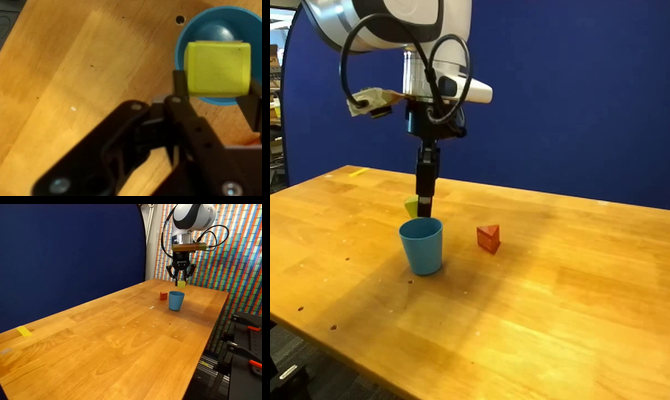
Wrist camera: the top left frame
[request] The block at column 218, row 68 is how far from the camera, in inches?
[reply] The camera is 5.9 in from the block at column 218, row 68.
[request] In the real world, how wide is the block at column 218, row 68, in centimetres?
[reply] It's about 3.8 cm across.
